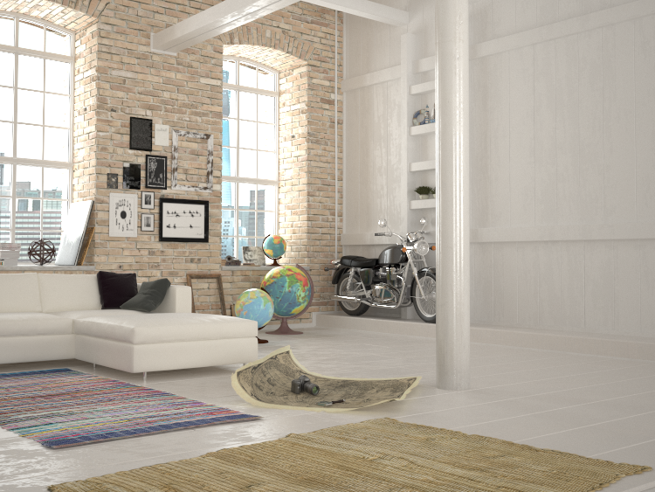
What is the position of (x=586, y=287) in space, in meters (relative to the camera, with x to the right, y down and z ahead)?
(2.74, 0.44, 8.54)

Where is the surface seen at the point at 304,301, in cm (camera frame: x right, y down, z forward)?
(-29, 69, 977)

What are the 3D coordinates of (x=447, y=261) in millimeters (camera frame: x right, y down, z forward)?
(849, 111, 5638)

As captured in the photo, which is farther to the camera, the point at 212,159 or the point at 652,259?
the point at 212,159

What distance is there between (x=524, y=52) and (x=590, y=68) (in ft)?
2.90

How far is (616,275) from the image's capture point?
27.2 feet

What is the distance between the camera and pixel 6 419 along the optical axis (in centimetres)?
425

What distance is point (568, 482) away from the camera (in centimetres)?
327

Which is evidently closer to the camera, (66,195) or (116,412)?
(116,412)

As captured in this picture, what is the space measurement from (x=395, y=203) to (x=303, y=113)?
184 centimetres

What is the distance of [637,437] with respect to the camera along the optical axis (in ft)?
13.8

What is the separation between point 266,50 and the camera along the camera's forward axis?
1063 centimetres

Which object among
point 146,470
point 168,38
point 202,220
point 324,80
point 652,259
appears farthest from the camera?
point 324,80

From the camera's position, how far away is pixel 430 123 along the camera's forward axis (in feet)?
32.9

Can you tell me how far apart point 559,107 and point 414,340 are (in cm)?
307

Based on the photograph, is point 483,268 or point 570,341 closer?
point 570,341

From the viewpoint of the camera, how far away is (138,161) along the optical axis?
918 centimetres

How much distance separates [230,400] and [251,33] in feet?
21.5

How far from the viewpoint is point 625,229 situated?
26.8 ft

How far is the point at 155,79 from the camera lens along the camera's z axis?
9350 mm

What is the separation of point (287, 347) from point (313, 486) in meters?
2.96

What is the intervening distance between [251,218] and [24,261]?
3.37 meters

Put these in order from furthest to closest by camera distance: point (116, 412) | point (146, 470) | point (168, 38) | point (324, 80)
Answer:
point (324, 80)
point (168, 38)
point (116, 412)
point (146, 470)
